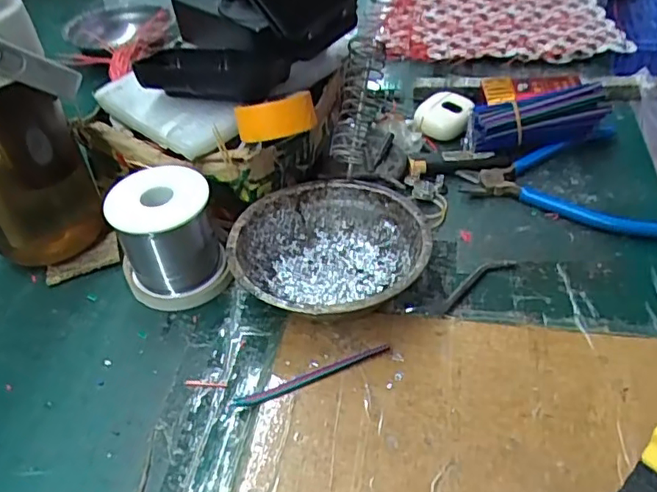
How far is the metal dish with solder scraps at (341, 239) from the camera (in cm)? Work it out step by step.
Edge pixels: (225, 247), (433, 247)
Actual span ≈ 13.7 cm
Span in pixels = 433 − 225 = 208 px
Focal length ≈ 580 px
Depth = focal length × actual span / span in pixels = 580 × 13.7 / 208 = 38.2 cm
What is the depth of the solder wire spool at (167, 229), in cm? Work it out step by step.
Edge pixels: (147, 168), (183, 310)
Actual span ≈ 9.9 cm
Span in pixels = √((183 − 147)² + (310 − 168)²) = 146 px
Depth = focal length × actual span / span in pixels = 580 × 9.9 / 146 = 39.3 cm
